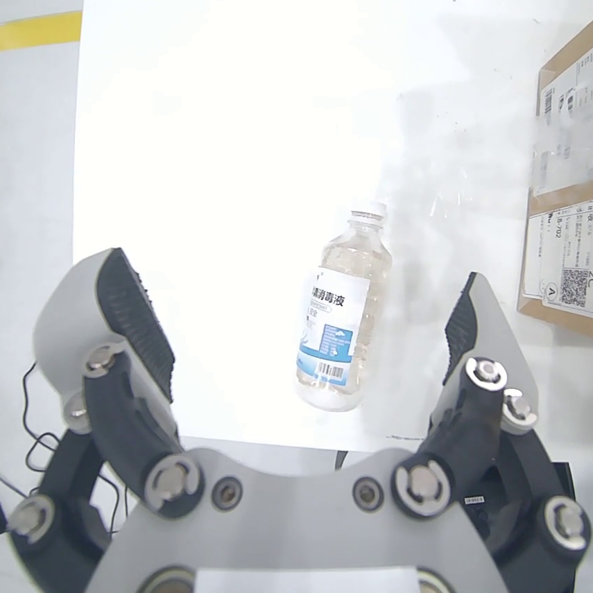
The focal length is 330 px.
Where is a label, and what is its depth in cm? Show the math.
Pixel: (333, 318)
Edge pixels: (319, 381), (344, 274)
Size in the image = √((344 − 319)² + (381 − 274)²) = 110 px
Physical size ≈ 9.0 cm
Depth = focal length × physical size ÷ size in the image = 330 × 9.0 ÷ 110 = 27.0 cm
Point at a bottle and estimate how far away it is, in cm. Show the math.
Pixel: (351, 275)
Edge pixels: (322, 409), (368, 202)
Size in the image = √((368 − 322)² + (409 − 202)²) = 212 px
Physical size ≈ 18.0 cm
Depth = focal length × physical size ÷ size in the image = 330 × 18.0 ÷ 212 = 28.0 cm
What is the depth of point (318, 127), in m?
0.336
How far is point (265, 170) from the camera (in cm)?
34.2
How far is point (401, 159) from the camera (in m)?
0.328
